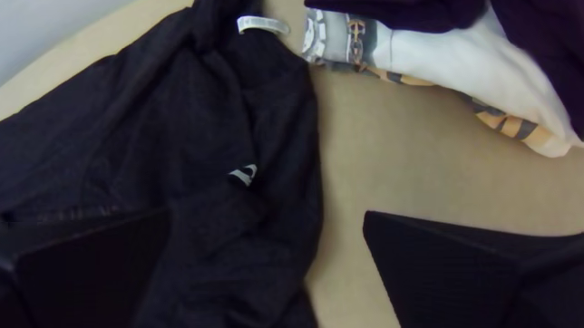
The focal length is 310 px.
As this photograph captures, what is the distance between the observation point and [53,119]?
29.3cm

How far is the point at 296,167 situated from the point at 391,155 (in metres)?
0.073

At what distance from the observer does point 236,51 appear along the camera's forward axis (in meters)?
0.267

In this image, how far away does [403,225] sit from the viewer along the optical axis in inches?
3.28

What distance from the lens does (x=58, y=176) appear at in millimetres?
260

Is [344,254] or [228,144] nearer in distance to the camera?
[344,254]

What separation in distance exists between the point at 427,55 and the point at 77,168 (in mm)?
320

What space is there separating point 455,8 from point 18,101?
58.1 centimetres

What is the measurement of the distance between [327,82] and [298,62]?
0.030 m

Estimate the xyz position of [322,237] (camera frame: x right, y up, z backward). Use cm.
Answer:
(2.2, -5.4, -22.1)

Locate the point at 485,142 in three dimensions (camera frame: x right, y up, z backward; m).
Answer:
(0.157, 0.014, -0.217)

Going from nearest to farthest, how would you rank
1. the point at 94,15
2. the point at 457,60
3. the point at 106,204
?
1. the point at 457,60
2. the point at 106,204
3. the point at 94,15

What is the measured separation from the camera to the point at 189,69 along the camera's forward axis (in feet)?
0.840

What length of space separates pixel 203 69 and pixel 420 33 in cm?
18.0

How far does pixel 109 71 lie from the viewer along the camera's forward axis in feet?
0.931

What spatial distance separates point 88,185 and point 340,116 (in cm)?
24.0

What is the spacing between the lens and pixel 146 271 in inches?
3.27

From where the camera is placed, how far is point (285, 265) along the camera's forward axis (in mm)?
202

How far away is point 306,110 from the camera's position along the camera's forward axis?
0.766ft

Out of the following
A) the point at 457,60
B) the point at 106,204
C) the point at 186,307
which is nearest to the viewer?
the point at 457,60

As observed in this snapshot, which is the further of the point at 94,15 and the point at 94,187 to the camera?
the point at 94,15

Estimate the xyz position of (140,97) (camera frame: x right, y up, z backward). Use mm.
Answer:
(-140, 60, -258)

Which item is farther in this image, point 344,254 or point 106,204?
point 106,204
